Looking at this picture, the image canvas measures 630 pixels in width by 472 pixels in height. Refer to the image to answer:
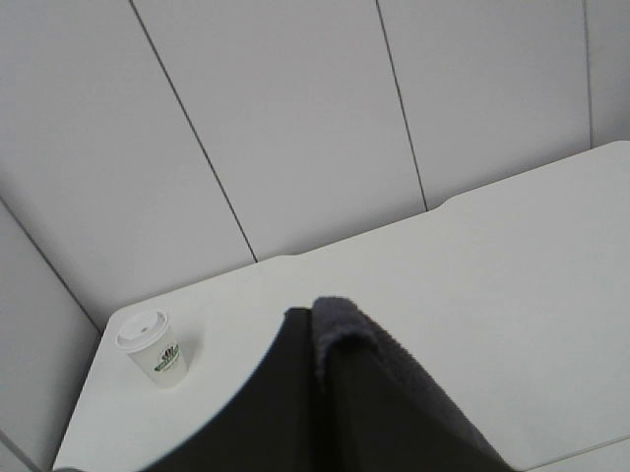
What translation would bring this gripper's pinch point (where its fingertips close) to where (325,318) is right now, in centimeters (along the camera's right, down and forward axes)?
(0.3, -0.9, -1.2)

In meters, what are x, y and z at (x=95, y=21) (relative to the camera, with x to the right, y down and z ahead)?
(-0.366, -0.326, 0.826)

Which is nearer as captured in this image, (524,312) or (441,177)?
(524,312)

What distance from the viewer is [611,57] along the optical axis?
1019 mm

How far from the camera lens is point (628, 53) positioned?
102.1 cm

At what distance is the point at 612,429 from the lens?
0.56 meters

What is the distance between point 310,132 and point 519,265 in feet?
1.52

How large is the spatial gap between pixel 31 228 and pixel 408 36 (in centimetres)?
83.3

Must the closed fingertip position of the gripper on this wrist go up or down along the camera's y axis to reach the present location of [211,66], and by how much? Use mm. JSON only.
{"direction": "up", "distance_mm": 302}

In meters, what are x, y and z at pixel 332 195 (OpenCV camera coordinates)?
(0.042, -0.042, 1.059)

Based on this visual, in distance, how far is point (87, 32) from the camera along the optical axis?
2.734ft

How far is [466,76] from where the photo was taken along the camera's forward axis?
38.62 inches

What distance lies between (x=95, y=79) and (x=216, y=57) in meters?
0.21

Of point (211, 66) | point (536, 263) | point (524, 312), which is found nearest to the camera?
point (524, 312)

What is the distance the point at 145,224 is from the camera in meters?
1.02

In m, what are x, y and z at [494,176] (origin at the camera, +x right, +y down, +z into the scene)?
(0.411, -0.086, 1.106)

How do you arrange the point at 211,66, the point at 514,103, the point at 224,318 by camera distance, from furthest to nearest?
the point at 514,103, the point at 224,318, the point at 211,66

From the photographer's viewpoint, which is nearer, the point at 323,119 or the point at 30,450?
the point at 30,450

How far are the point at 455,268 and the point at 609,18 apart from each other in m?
0.60

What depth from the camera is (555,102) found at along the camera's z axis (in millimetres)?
1044

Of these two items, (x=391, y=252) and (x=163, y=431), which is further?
(x=391, y=252)

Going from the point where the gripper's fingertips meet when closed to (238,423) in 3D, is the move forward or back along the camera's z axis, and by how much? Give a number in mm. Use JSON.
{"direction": "back", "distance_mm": 50}

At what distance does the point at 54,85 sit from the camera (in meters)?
0.87

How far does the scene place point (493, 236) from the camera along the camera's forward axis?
92.5 cm

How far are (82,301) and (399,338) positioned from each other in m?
0.72

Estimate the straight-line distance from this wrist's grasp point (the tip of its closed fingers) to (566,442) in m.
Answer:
0.58

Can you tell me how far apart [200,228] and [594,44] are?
899 mm
